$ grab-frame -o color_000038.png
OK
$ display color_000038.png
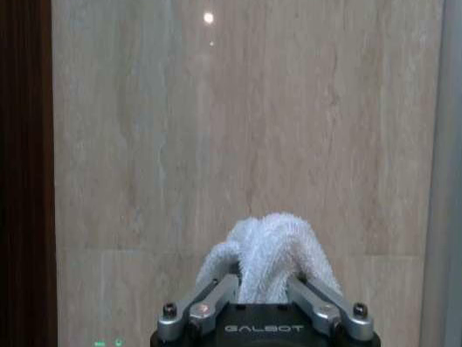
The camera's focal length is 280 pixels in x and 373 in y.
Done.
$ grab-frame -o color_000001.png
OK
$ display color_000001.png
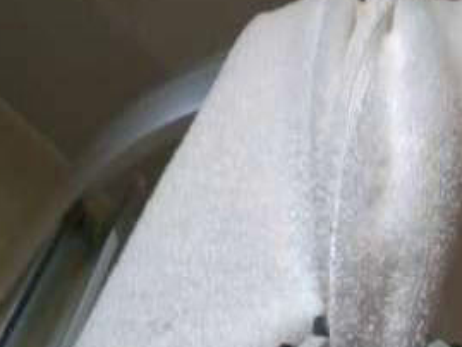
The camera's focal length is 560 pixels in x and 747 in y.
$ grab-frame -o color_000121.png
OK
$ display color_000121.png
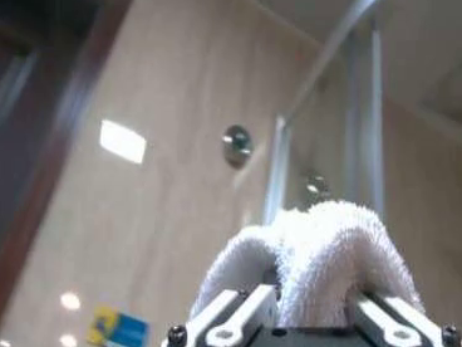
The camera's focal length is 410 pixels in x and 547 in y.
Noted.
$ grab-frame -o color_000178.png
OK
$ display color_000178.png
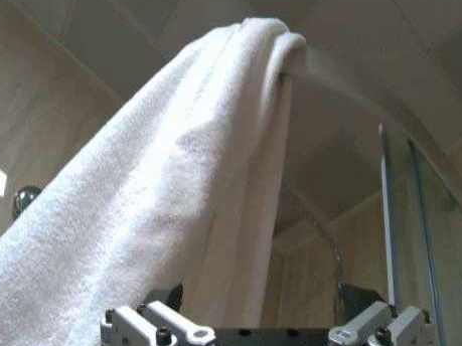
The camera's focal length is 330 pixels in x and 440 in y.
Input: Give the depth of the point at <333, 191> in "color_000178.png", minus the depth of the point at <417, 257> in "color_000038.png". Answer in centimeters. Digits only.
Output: 89.3
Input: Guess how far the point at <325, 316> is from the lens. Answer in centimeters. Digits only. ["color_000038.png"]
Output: 13.1
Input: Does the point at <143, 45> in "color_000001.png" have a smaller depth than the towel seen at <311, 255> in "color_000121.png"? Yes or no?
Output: no
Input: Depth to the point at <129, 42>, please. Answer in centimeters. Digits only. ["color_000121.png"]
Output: 121.9
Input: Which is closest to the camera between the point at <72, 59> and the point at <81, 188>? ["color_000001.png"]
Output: point at <81, 188>
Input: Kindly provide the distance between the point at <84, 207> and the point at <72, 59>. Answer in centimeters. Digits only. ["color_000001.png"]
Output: 43.7
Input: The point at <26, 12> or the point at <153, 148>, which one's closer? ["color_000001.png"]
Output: point at <153, 148>
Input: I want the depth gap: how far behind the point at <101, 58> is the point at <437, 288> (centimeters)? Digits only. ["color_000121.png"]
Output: 18.0
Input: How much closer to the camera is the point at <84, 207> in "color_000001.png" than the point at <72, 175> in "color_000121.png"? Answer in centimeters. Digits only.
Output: 43.2
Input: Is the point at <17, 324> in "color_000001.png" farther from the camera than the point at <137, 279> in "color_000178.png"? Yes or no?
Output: yes
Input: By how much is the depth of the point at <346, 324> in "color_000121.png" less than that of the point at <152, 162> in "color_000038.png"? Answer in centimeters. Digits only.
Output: 20.4
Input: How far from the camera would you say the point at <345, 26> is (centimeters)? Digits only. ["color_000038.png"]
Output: 37.1
